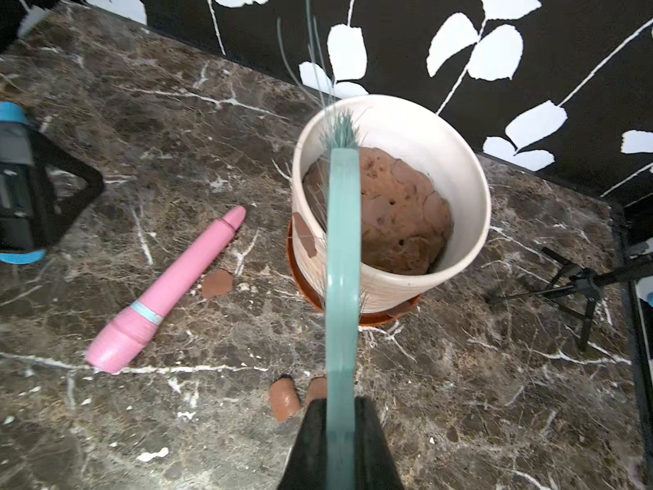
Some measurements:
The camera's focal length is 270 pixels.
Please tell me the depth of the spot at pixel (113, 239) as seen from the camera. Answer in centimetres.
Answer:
38.3
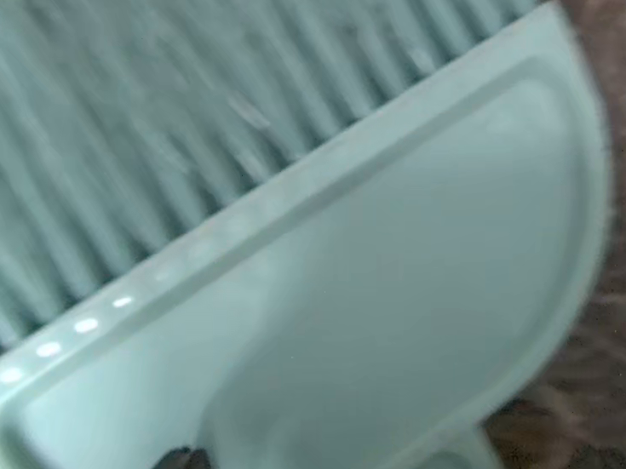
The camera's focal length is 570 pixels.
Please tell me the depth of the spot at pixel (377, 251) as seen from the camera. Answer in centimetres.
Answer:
10.8
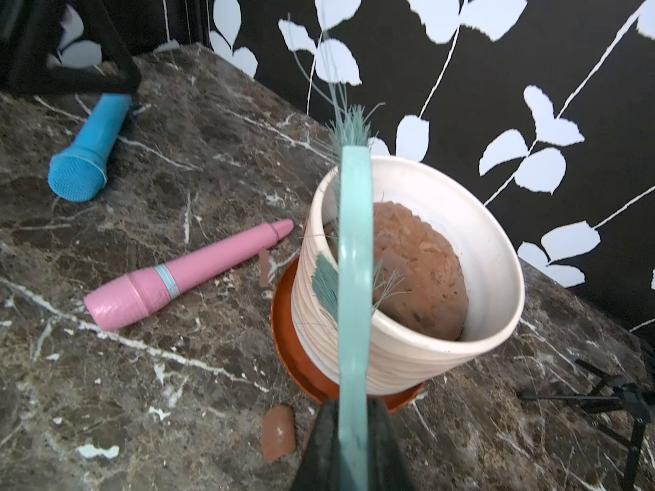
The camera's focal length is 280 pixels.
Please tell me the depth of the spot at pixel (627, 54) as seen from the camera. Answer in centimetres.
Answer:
34.2
